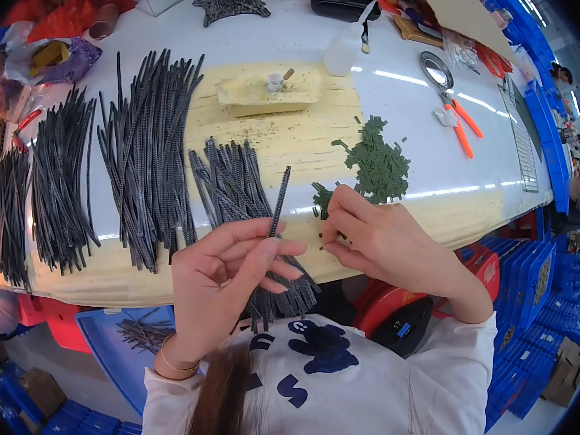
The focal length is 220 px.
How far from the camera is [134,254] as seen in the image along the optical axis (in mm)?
195

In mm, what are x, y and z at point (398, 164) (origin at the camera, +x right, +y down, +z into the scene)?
(133, -65, 244)

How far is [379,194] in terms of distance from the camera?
0.787 feet

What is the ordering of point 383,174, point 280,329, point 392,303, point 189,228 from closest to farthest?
point 189,228, point 383,174, point 280,329, point 392,303

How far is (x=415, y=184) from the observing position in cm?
25.2

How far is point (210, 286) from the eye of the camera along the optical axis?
0.147m

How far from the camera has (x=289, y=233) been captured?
0.738 ft

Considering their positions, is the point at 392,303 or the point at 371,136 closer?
the point at 371,136

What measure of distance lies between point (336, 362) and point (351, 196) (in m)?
0.193

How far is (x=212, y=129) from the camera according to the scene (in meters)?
0.211

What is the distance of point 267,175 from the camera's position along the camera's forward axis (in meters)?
0.222

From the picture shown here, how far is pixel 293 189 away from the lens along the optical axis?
0.742 ft

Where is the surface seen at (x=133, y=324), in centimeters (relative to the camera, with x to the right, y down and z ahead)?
(-43.7, 30.0, 46.0)

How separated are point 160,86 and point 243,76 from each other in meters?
0.102

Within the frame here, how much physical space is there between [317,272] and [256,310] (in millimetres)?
75

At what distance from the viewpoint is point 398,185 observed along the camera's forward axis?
0.243m

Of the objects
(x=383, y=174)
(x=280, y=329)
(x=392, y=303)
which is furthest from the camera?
(x=392, y=303)

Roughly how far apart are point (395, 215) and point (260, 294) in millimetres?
148

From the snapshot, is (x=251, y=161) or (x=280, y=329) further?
(x=280, y=329)

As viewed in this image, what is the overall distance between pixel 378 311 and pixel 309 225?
522 mm

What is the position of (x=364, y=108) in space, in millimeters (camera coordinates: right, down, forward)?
(93, -134, 240)

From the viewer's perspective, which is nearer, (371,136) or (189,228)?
(189,228)

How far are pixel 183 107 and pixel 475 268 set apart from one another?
110.6cm
